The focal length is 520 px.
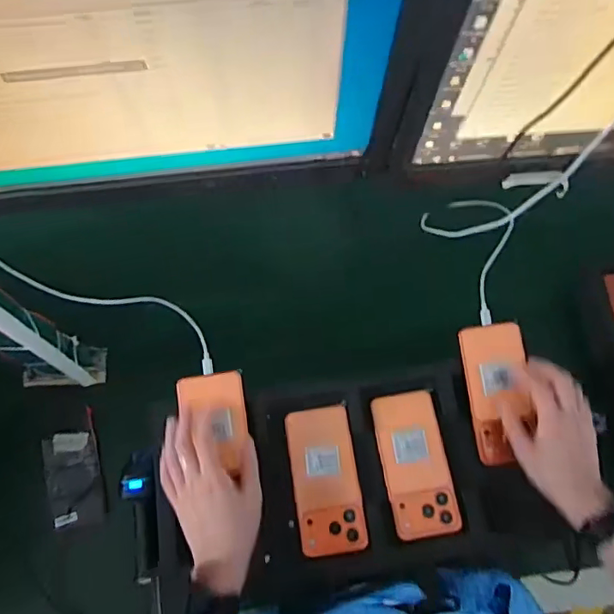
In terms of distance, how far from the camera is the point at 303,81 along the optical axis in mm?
307

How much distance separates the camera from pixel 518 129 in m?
0.368

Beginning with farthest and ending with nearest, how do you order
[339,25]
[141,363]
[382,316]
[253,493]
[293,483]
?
[141,363] > [382,316] > [293,483] > [253,493] > [339,25]

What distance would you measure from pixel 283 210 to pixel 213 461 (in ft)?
1.068

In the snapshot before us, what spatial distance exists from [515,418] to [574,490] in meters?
0.090

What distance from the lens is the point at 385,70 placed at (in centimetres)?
30.2

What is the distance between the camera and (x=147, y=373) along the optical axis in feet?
2.792

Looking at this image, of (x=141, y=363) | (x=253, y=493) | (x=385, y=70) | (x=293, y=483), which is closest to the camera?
(x=385, y=70)

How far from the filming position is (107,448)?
80.6 cm

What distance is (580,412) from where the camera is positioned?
56.6 cm

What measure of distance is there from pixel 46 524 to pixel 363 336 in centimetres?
50.5

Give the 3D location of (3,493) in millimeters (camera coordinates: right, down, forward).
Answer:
(-407, 250, 701)

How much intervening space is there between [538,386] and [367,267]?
250mm

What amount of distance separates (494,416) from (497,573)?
166mm

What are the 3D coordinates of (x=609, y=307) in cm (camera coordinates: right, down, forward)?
(45.1, 0.1, 78.1)

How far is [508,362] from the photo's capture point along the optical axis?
2.051ft

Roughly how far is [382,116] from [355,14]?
0.298 ft

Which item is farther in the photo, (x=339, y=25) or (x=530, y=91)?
(x=530, y=91)

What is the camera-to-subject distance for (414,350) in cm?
67.5

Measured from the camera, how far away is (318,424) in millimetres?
627

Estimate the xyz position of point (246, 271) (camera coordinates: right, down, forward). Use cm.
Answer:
(-7.9, -4.7, 68.5)

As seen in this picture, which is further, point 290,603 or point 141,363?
point 141,363

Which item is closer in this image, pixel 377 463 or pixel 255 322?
pixel 377 463
